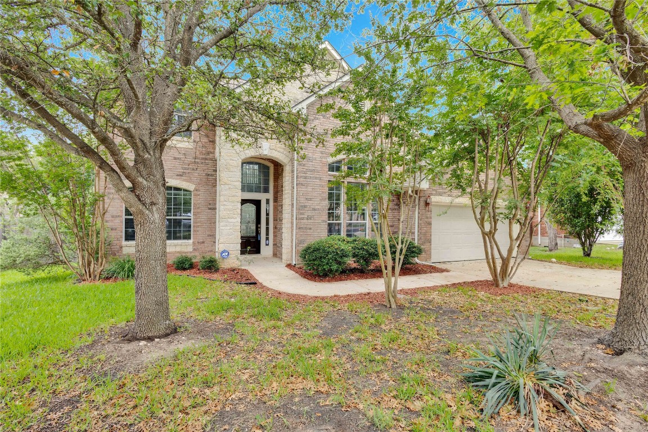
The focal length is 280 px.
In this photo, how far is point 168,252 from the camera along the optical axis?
8.73m

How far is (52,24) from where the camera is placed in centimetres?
327

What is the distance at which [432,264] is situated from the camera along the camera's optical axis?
1067cm

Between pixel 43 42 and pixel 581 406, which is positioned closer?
pixel 581 406

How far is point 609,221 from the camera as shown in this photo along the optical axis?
10.8 meters

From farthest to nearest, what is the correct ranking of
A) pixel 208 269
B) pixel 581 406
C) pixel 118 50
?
pixel 208 269 → pixel 118 50 → pixel 581 406

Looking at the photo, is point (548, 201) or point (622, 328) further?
point (548, 201)

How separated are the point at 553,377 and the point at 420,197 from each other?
8.38 meters

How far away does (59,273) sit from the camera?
828 centimetres

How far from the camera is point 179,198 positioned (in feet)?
30.1

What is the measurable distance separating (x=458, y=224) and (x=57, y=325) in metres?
11.9

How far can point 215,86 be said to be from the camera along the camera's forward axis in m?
3.71

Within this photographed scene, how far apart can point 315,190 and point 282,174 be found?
1577mm

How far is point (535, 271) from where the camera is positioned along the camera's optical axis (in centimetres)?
902

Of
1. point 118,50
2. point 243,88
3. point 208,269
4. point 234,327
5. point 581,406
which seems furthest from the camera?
point 208,269

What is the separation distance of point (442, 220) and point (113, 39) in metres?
10.8

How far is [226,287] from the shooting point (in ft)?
21.5

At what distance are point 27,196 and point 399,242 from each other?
327 inches

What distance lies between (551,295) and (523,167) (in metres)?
3.25

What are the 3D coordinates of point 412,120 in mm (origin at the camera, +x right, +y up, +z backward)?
(1563, 1692, -4973)

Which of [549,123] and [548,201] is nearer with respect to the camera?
[549,123]

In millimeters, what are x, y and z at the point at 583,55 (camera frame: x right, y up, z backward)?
(2744, 1698, -2980)

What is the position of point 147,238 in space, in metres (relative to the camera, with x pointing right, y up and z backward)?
(-2.32, -0.29, -3.71)
